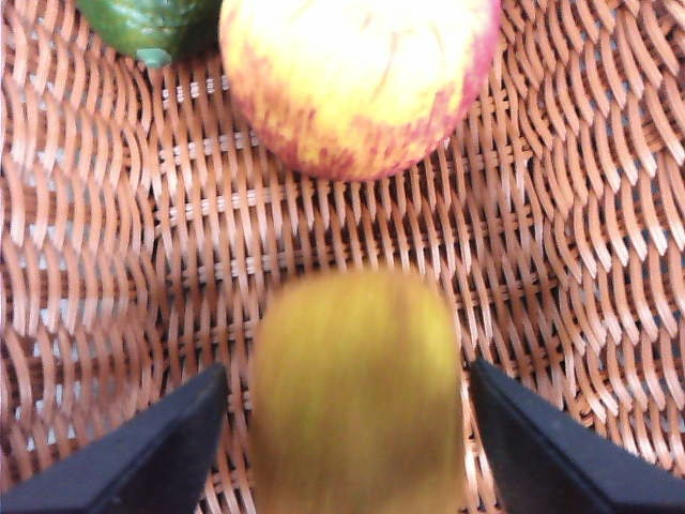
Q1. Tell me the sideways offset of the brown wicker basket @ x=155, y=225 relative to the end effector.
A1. left 7 centimeters

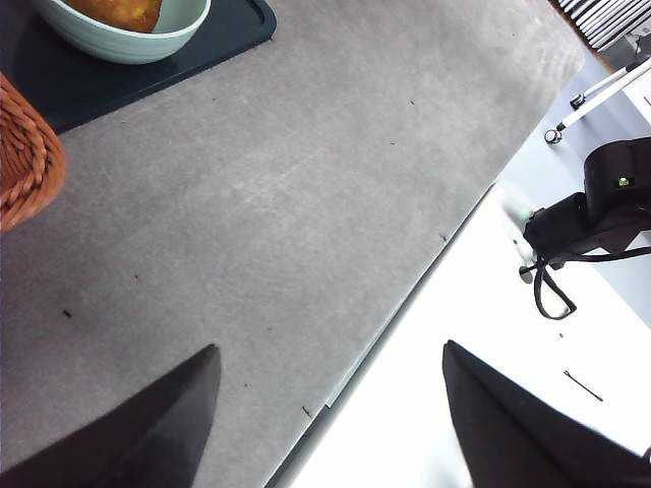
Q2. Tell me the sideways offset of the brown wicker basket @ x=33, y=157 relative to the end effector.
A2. left 15 centimeters

